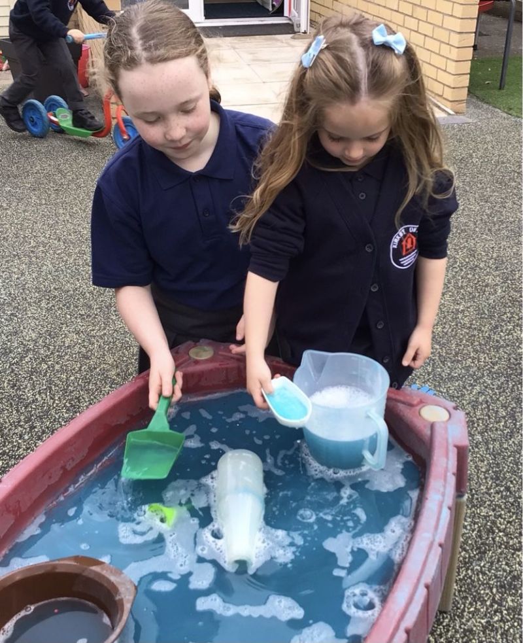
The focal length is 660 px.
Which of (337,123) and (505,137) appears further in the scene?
(505,137)

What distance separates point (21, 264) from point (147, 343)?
1.74 metres

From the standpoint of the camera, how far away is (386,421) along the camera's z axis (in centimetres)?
123

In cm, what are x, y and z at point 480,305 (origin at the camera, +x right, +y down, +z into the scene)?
(81, -6, 245)

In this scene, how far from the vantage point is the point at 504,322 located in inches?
92.7

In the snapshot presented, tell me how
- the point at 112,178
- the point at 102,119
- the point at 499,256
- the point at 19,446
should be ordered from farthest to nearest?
1. the point at 102,119
2. the point at 499,256
3. the point at 19,446
4. the point at 112,178

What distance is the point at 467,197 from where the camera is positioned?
328cm

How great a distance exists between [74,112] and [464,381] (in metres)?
3.21

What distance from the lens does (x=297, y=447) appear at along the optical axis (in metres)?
1.23

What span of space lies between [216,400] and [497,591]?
0.73 metres

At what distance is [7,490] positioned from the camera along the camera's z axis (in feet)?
3.40

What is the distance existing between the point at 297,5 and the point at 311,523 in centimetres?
622

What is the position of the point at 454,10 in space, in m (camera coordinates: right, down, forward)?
(1.19, -1.92, 4.08)

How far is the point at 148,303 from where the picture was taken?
1404mm

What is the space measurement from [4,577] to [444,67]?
4.29 metres

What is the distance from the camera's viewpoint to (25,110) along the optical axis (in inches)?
165

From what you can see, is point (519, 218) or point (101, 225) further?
point (519, 218)

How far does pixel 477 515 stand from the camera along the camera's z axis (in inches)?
62.7

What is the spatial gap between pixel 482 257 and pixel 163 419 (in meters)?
1.98

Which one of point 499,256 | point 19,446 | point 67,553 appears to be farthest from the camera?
point 499,256

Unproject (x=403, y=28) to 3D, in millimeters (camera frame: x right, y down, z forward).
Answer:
(1026, -2123, 4789)

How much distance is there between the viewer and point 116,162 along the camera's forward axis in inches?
52.6

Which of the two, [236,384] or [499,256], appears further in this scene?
[499,256]
